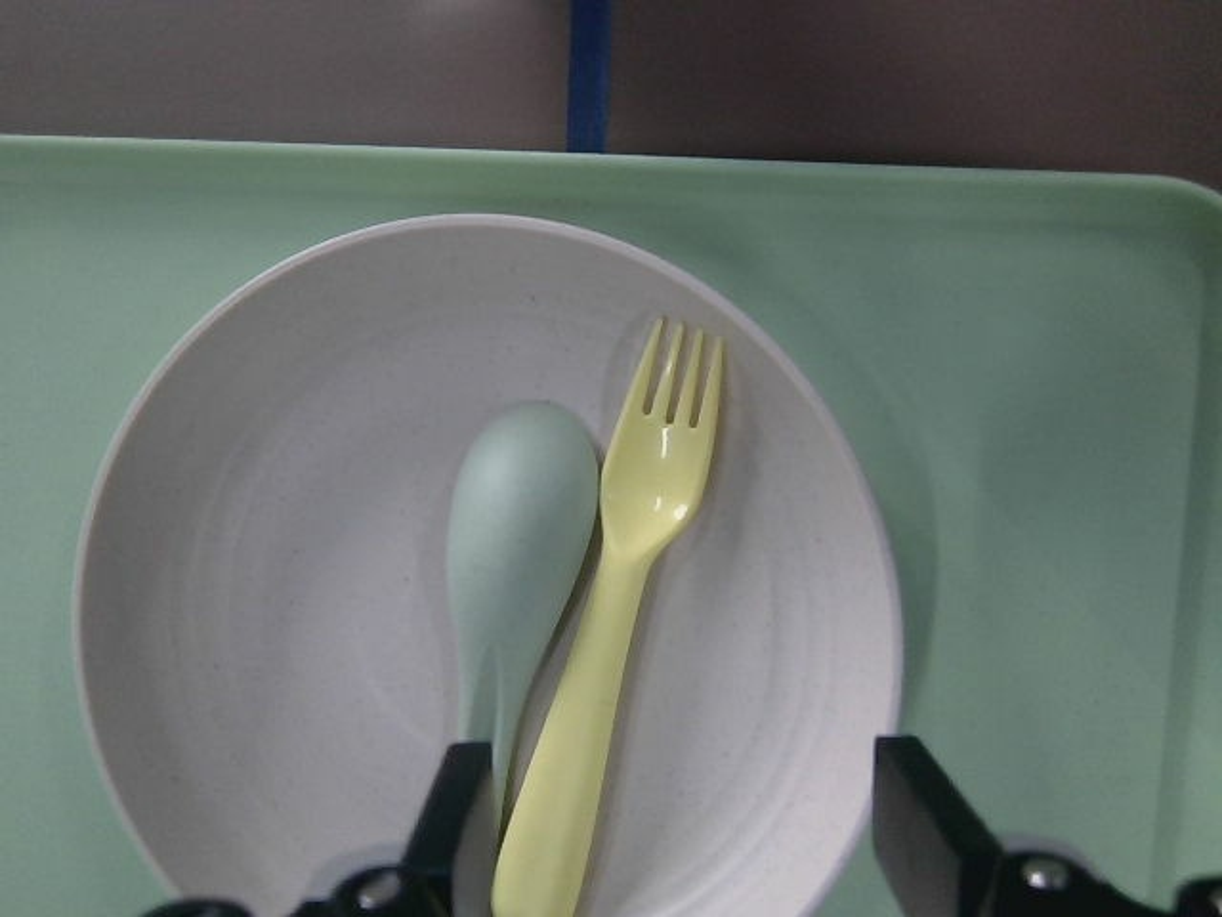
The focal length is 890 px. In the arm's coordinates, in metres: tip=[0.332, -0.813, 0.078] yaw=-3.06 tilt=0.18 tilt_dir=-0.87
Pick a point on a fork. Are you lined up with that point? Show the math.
Fork: pixel (659, 453)
Going straight down, the gripper lands at: (692, 700)
Error right in the image ≈ -0.007 m
Error up in the image ≈ 0.062 m
Image right, in the arm's axes = (cos(yaw), sin(yaw)) = (cos(-3.06), sin(-3.06)) = (-0.997, -0.082)
Image up, in the arm's axes = (-sin(yaw), cos(yaw)) = (0.082, -0.997)
Move = error right · image right + error up · image up = -0.007 · (-0.997, -0.082) + 0.062 · (0.082, -0.997) = (0.012, -0.061) m
New position = tip + move = (0.332, -0.813) + (0.012, -0.061) = (0.344, -0.874) m
Length of the move = √(0.012² + (-0.061)²) = 0.062 m
Lined up (within 0.02 m)? 0.062 ≥ 0.02, so no
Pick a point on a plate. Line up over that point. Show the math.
Plate: pixel (270, 679)
Going straight down, the gripper lands at: (692, 700)
Error right in the image ≈ -0.112 m
Error up in the image ≈ 0.005 m
Image right, in the arm's axes = (cos(yaw), sin(yaw)) = (cos(-3.06), sin(-3.06)) = (-0.997, -0.082)
Image up, in the arm's axes = (-sin(yaw), cos(yaw)) = (0.082, -0.997)
Move = error right · image right + error up · image up = -0.112 · (-0.997, -0.082) + 0.005 · (0.082, -0.997) = (0.112, 0.004) m
New position = tip + move = (0.332, -0.813) + (0.112, 0.004) = (0.444, -0.809) m
Length of the move = √(0.112² + 0.004²) = 0.112 m
Already lined up (within 0.02 m)? 0.112 ≥ 0.02, so no
